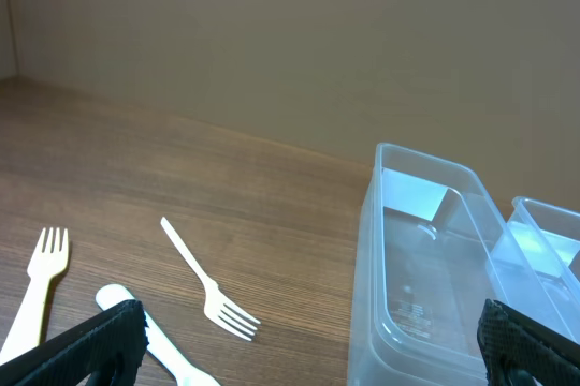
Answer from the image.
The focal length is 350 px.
Q: Exercise: find the lateral displacement from the fingertips to the white fork handle at (24, 338).
A: Left: 193 mm
Q: Along the gripper's pointing direction, would the white fork handle at (24, 338) lie beyond a 54 mm advance? Return a boolean.
A: True
Q: From the gripper's perspective, how far above or below its aim is the white fork handle at (24, 338)?
A: Down: 115 mm
